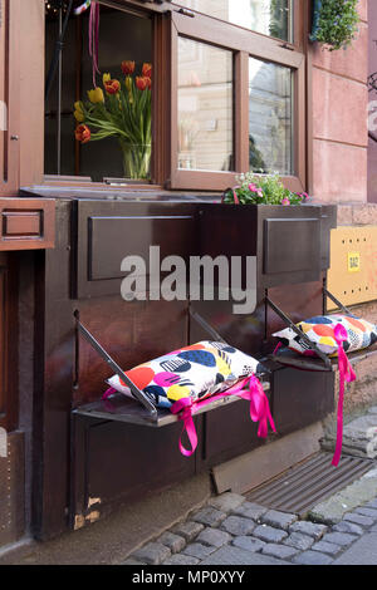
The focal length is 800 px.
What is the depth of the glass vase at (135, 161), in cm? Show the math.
Endpoints: (136, 144), (136, 180)
Actual size ≈ 20.6 cm
Apparent size = 180 − 144 = 36 px
Depth = focal length × actual size ÷ apparent size = 800 × 20.6 ÷ 36 = 457.8 cm
